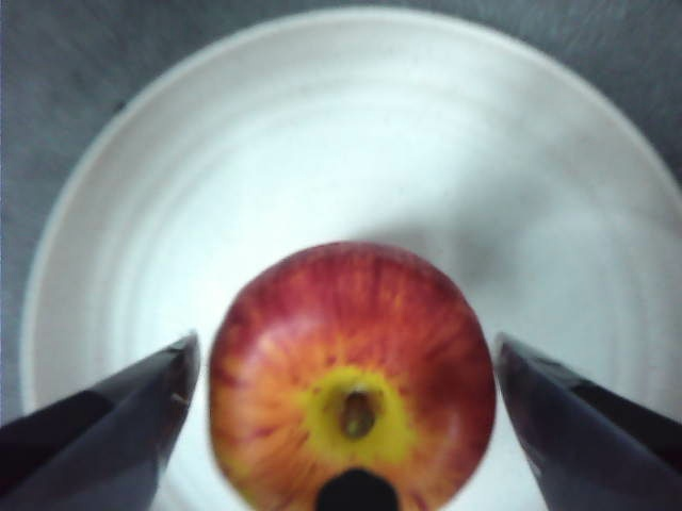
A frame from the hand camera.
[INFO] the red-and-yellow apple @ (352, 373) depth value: 3.8 inches
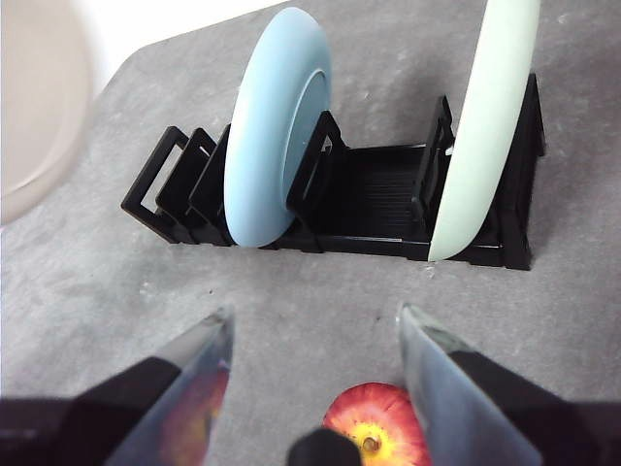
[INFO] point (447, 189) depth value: 8.5 inches
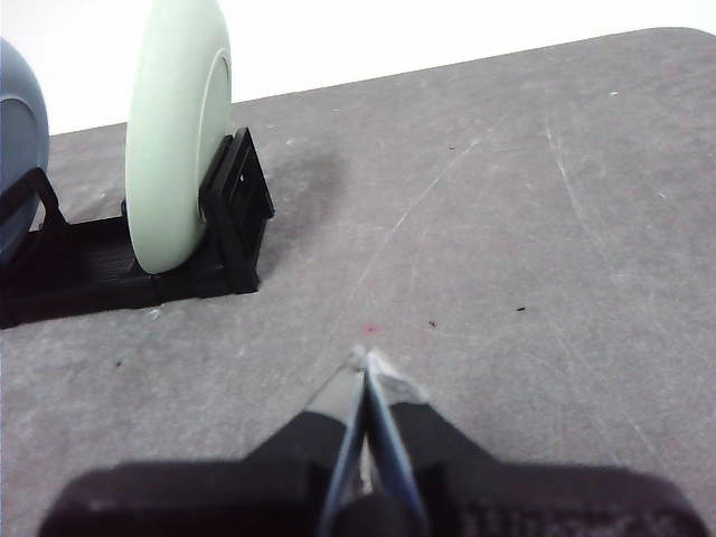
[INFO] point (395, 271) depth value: 13.6 inches
